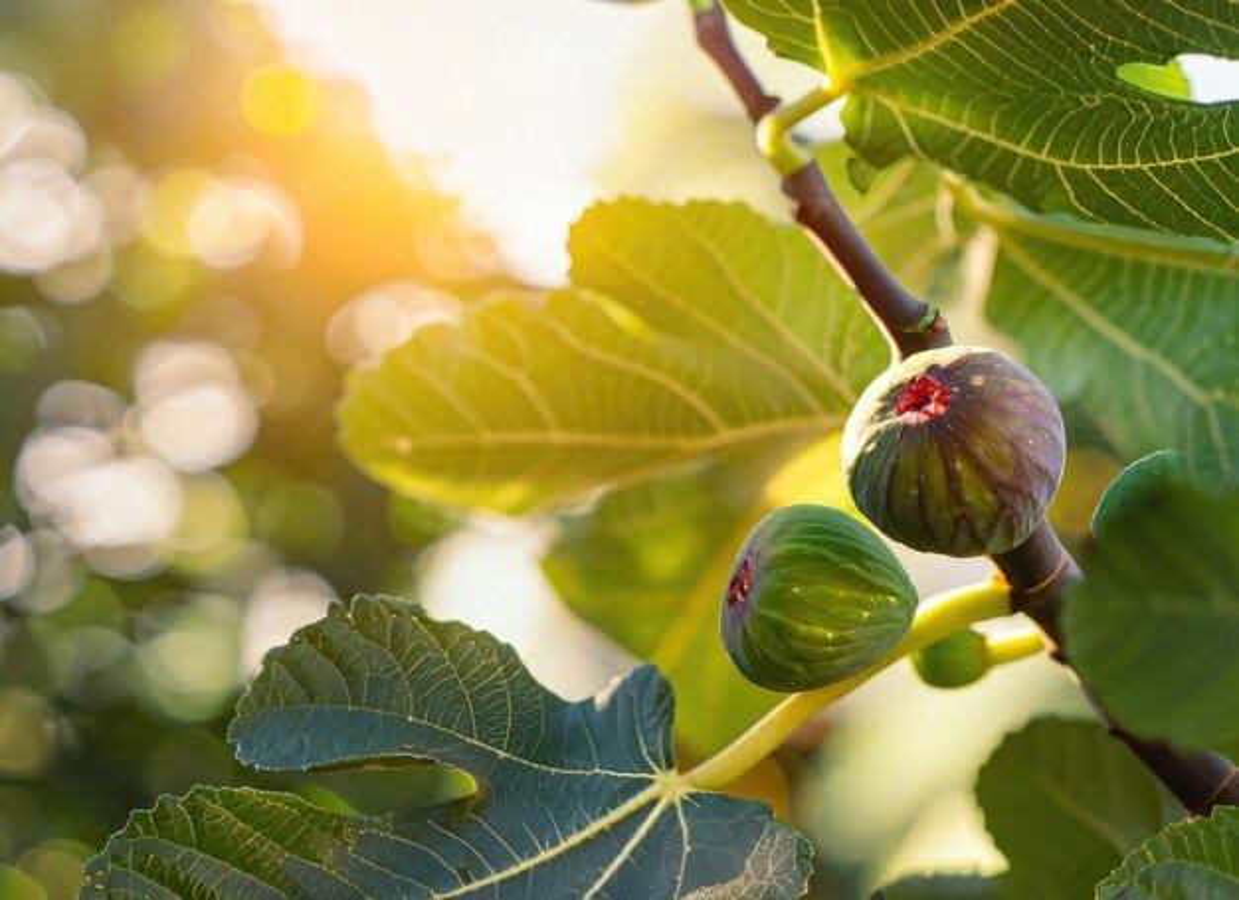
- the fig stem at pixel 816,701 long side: 3 inches
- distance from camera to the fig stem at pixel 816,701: 16 inches
